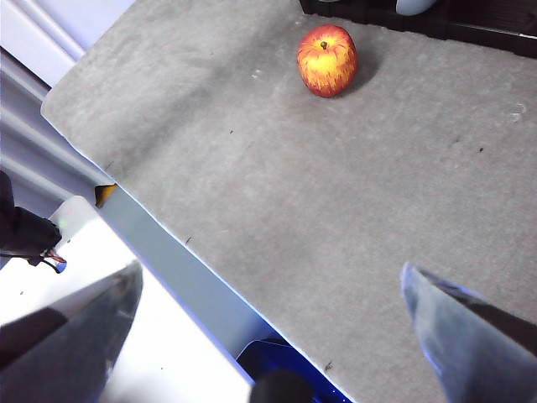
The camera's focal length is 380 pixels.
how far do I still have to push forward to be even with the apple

329 mm

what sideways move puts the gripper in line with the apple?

Right 58 mm

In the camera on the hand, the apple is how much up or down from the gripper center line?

Up 69 mm

